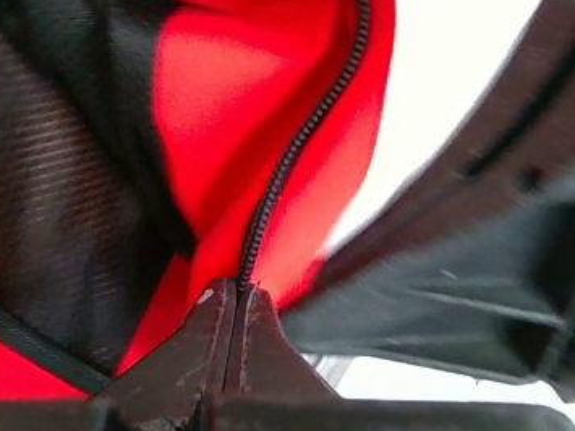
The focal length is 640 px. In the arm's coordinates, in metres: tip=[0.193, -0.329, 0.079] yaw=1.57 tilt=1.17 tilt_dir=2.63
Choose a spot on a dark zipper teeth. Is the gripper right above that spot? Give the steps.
Dark zipper teeth: pixel (306, 127)
Going straight down, the gripper lands at: (82, 291)
Error right in the picture ≈ 0.012 m
Error up in the picture ≈ 0.041 m
Picture right, in the arm's axes = (cos(yaw), sin(yaw)) = (cos(1.57), sin(1.57)) = (0.001, 1.000)
Picture up, in the arm's axes = (-sin(yaw), cos(yaw)) = (-1.000, 0.001)
Move = error right × picture right + error up × picture up = 0.012 × (0.001, 1.000) + 0.041 × (-1.000, 0.001) = (-0.041, 0.012) m
Goal = tip + move = (0.193, -0.329) + (-0.041, 0.012) = (0.152, -0.317) m
Distance to move = √((-0.041)² + 0.012²) = 0.043 m
Lined up (within 0.02 m)? 0.043 ≥ 0.02, so no
